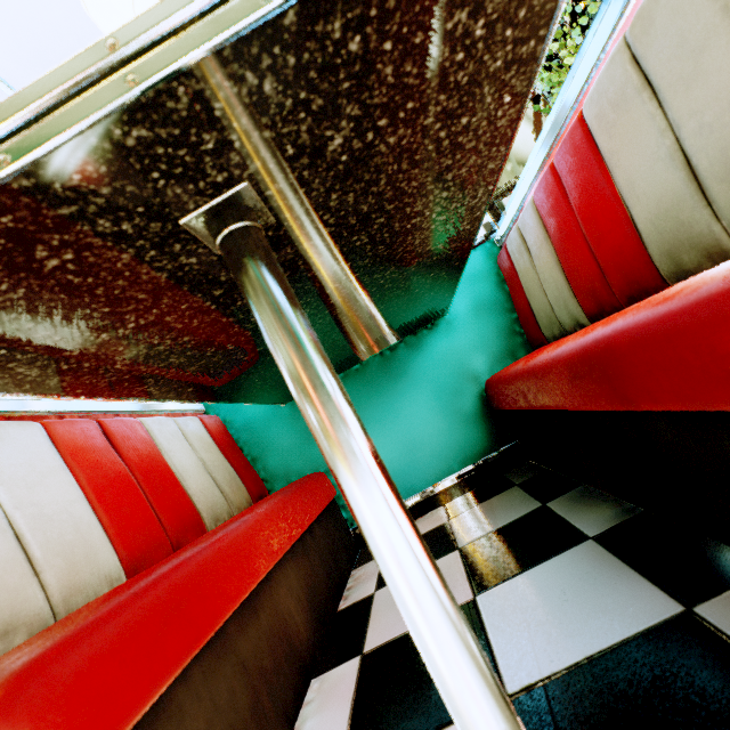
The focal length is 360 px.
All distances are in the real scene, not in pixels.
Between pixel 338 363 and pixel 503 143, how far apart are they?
3.88ft

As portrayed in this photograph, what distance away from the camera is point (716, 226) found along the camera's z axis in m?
0.73

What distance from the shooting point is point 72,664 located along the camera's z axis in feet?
1.59

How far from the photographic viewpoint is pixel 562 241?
125 cm

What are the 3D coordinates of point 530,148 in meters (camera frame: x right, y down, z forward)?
(0.91, -1.19, 2.01)

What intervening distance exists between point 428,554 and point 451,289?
4.06 ft

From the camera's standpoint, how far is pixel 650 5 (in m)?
0.71

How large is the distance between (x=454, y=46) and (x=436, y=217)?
40cm

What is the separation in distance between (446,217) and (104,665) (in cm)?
101

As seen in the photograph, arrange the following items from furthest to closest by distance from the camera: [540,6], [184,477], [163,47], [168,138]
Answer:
1. [184,477]
2. [540,6]
3. [168,138]
4. [163,47]

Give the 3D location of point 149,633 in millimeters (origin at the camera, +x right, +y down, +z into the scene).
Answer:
(-348, 435, 591)

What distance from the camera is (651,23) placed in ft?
2.34

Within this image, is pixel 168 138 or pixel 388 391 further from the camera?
pixel 388 391

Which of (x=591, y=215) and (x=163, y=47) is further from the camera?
(x=591, y=215)

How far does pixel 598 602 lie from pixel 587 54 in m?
1.29

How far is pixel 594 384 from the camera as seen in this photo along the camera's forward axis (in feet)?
2.45

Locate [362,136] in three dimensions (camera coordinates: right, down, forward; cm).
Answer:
(0, -31, 49)

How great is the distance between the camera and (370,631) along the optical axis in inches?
41.5

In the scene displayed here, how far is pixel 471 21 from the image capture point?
16.4 inches

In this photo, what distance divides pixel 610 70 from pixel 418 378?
137 centimetres

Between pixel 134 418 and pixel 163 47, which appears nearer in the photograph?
pixel 163 47

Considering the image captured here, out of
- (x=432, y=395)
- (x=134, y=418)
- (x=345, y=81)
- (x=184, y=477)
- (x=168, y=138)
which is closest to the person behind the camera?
(x=168, y=138)

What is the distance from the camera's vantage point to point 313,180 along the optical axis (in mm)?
526
